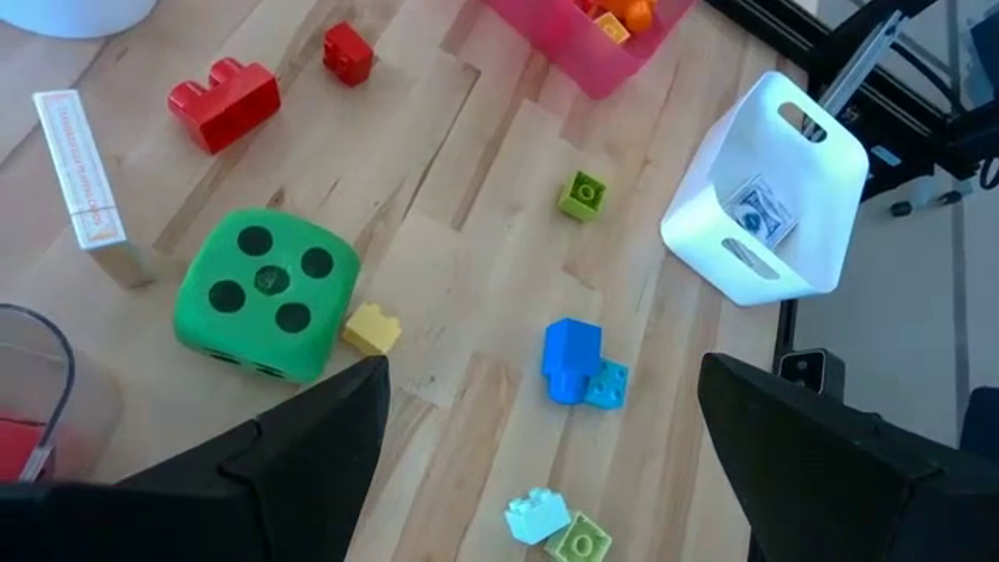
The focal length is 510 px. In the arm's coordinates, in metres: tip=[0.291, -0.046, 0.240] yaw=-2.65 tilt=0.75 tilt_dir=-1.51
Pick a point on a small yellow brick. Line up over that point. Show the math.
Small yellow brick: at (372, 330)
Going straight down, the gripper lands at: (382, 426)
Offset right in the picture ≈ -0.016 m
Offset up in the picture ≈ 0.057 m
Picture right, in the arm's axes = (cos(yaw), sin(yaw)) = (cos(-2.65), sin(-2.65)) = (-0.882, -0.472)
Picture up, in the arm's axes = (-sin(yaw), cos(yaw)) = (0.472, -0.882)
Move = offset right * picture right + offset up * picture up = -0.016 * (-0.882, -0.472) + 0.057 * (0.472, -0.882) = (0.041, -0.043) m
New position = tip + move = (0.291, -0.046) + (0.041, -0.043) = (0.332, -0.089) m
Distance to move = sqrt(0.041^2 + (-0.043)^2) = 0.059 m
Lined up before the move (within 0.02 m)? 0.059 >= 0.02, so no
